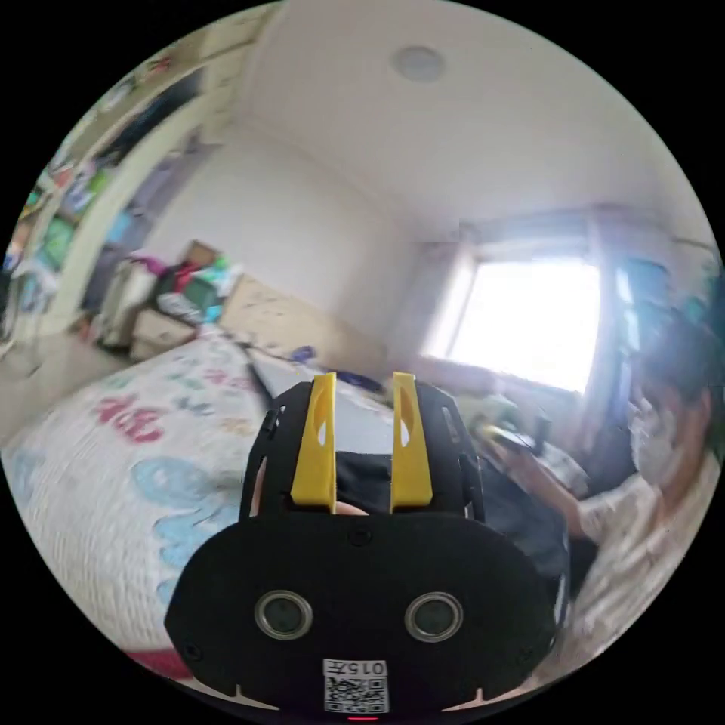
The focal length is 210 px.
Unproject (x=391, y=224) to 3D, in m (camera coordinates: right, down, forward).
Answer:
(0.452, -2.651, 3.320)

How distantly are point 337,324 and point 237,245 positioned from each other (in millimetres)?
1860

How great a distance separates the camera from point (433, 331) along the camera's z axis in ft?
9.265

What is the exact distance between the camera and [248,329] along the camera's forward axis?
2492mm

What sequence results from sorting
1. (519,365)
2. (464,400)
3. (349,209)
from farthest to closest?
(349,209) > (519,365) > (464,400)

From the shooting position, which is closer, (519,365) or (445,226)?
(519,365)

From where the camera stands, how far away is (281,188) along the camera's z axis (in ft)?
7.577

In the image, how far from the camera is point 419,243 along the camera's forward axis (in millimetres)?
3688

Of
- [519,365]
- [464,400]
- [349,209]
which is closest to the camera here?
[464,400]

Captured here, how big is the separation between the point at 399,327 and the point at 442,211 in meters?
2.209

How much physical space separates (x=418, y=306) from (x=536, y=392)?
2.178m

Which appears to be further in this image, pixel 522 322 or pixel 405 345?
pixel 405 345

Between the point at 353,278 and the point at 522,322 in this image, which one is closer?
the point at 522,322

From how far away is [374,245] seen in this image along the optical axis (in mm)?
3241

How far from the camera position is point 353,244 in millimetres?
3070

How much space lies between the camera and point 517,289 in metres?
2.444

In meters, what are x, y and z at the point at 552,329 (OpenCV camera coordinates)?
(2.206, -0.490, 1.922)

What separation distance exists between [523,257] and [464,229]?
1137 millimetres

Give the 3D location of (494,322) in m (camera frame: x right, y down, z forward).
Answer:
(1.798, -0.677, 2.643)

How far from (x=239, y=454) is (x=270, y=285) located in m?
2.810

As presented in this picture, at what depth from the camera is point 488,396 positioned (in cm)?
155.6

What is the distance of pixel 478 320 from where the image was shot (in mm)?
2870

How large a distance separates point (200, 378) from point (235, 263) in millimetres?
2458
